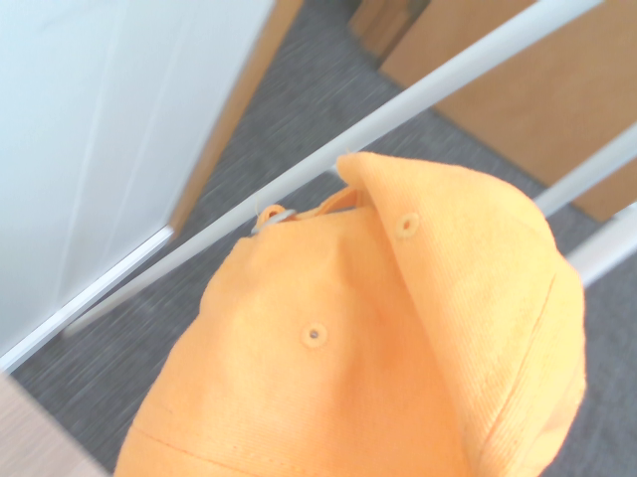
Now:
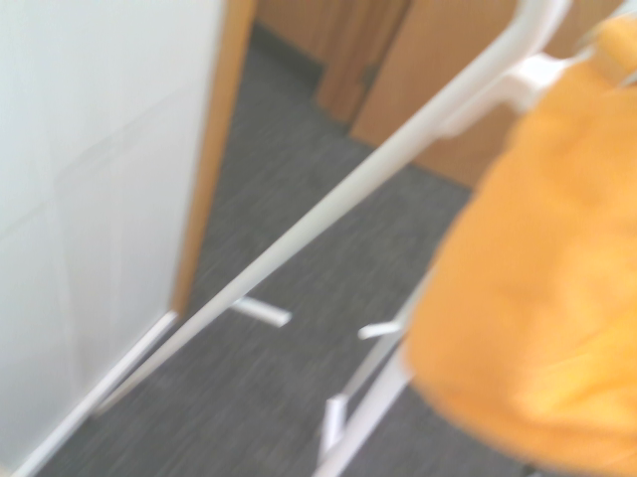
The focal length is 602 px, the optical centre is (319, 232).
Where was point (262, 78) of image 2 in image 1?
out of view
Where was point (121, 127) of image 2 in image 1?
out of view
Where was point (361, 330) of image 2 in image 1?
hidden
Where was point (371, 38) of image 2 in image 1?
out of view
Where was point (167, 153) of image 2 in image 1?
out of view
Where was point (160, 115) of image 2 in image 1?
out of view
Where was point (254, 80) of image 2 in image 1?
out of view
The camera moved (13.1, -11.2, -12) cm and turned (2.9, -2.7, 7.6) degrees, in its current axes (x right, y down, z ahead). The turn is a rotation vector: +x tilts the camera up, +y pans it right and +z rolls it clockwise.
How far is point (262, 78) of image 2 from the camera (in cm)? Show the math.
In image 1: out of view, so can't triangulate
Depth by eye ≈ 197.1 cm
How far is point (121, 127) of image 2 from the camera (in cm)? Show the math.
In image 1: out of view, so can't triangulate
Depth by eye ≈ 66.3 cm
